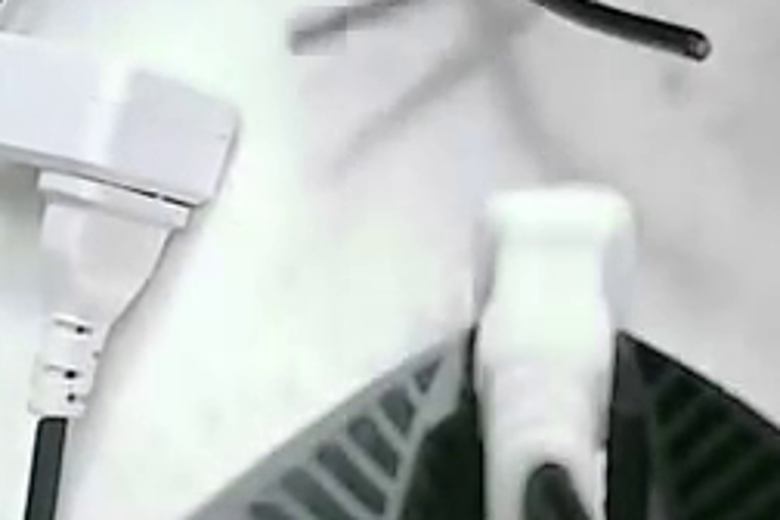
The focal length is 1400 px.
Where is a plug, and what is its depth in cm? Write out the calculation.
Position in the image: (549, 267)
Edges: (473, 362), (612, 377)
Span in the image = √((612 - 473)² + (377 - 362)²) = 140 px
Physical span ≈ 1.2 cm
Distance from the camera = focal length · physical span / span in the image = 1400 · 1.2 / 140 = 12.0 cm
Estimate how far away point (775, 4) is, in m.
0.20
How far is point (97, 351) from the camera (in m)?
0.23
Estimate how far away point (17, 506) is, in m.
0.23
